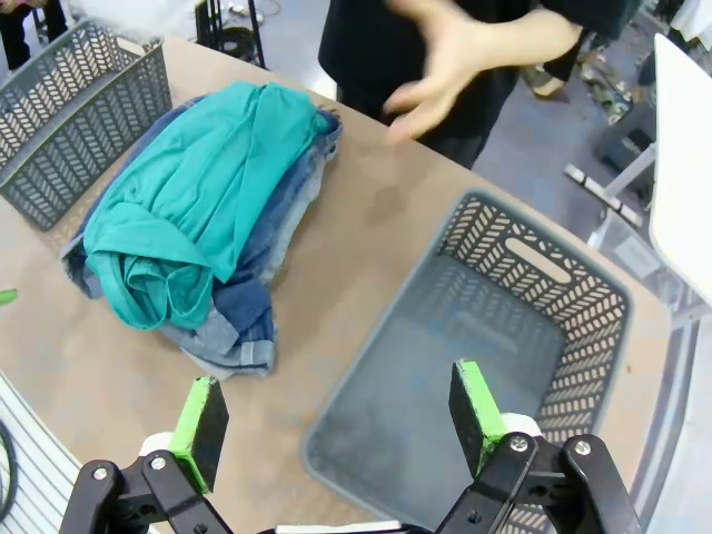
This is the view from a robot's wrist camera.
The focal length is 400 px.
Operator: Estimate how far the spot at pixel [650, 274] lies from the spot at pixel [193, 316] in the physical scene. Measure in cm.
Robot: ~196.5 cm
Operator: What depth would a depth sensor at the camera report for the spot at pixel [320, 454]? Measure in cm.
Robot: ~37.8 cm
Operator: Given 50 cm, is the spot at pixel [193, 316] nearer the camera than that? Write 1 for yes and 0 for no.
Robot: 1
